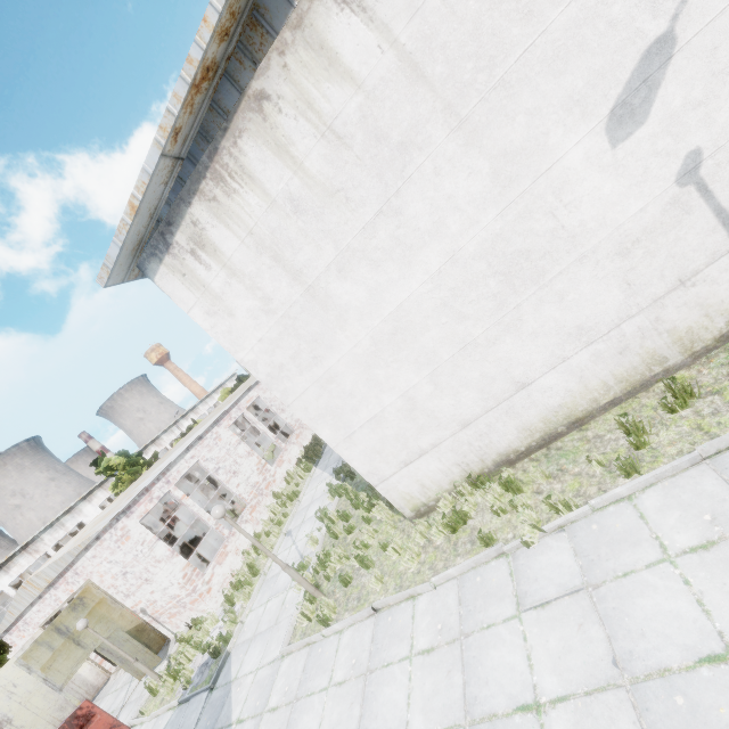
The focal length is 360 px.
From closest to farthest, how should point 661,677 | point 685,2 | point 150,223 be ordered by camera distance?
1. point 661,677
2. point 685,2
3. point 150,223

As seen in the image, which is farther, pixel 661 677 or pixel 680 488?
pixel 680 488

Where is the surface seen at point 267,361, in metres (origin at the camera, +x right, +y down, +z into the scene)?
(-1.98, -0.06, 7.41)

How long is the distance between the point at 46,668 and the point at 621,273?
64.6 feet

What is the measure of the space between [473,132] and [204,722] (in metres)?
13.5

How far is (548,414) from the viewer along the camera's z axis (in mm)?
6750

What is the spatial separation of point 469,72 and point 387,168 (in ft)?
5.22

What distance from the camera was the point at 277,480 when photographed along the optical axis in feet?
63.0

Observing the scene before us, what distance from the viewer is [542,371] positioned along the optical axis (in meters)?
6.46

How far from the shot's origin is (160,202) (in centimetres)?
639

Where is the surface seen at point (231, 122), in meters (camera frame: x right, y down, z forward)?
(-2.11, -3.85, 5.80)

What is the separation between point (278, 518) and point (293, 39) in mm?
14994

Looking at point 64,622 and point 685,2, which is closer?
point 685,2

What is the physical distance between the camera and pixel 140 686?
13445 millimetres

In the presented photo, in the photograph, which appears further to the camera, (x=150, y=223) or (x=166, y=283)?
(x=166, y=283)

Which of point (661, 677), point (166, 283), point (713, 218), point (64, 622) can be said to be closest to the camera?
point (661, 677)

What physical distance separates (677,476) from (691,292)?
283cm

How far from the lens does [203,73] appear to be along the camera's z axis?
523cm

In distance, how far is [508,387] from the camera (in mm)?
6691

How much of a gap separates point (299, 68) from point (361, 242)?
2581 mm

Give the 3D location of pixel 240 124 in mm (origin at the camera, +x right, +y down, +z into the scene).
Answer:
(-1963, -3808, 5789)

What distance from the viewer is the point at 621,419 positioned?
6.17 metres

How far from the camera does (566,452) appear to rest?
653cm
